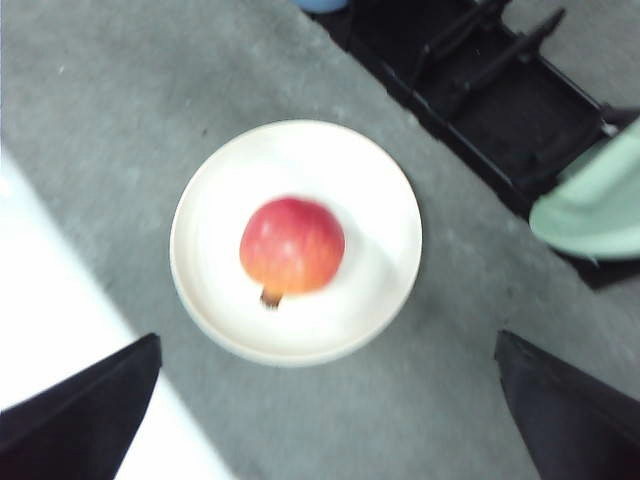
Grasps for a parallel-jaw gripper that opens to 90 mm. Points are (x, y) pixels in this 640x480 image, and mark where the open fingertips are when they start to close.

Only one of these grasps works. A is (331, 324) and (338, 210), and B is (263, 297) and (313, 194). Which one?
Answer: B

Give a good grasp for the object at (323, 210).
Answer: [[287, 303], [295, 192]]

